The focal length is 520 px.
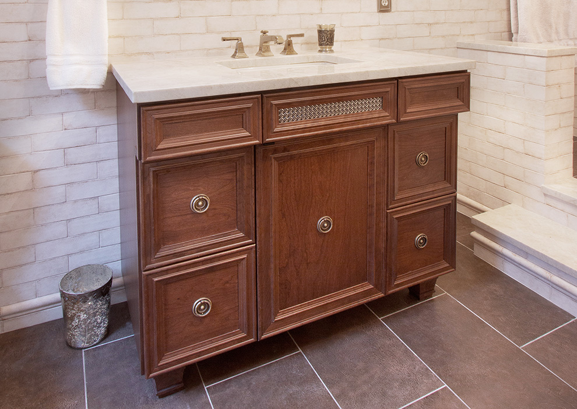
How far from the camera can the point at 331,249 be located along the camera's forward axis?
1920 mm

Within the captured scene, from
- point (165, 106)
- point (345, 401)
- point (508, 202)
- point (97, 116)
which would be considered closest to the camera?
point (165, 106)

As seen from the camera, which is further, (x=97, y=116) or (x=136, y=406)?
(x=97, y=116)

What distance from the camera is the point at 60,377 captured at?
72.8 inches

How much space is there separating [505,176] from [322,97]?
1.56 metres

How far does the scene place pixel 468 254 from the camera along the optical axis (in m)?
2.69

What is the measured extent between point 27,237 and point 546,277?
2.17m

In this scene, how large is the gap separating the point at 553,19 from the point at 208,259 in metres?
2.46

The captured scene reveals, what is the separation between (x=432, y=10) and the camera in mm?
2750

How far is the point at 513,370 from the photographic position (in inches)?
72.7

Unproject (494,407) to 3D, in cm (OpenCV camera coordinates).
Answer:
(67, 66, 169)

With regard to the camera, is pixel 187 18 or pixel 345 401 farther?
pixel 187 18

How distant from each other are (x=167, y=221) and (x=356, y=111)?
744mm

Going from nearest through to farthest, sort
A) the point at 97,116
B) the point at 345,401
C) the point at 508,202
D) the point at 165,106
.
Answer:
the point at 165,106
the point at 345,401
the point at 97,116
the point at 508,202

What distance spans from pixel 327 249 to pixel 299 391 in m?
0.51

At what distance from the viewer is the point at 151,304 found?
1.63 metres

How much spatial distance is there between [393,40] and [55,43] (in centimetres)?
162

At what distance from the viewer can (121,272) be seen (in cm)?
226

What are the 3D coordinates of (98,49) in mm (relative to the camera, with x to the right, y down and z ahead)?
(-676, -551, 1849)

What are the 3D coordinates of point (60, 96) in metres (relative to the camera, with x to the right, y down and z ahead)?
(-0.86, -0.41, 1.96)

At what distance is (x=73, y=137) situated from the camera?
2016mm

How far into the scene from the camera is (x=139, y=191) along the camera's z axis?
1541 millimetres

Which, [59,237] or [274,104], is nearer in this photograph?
[274,104]
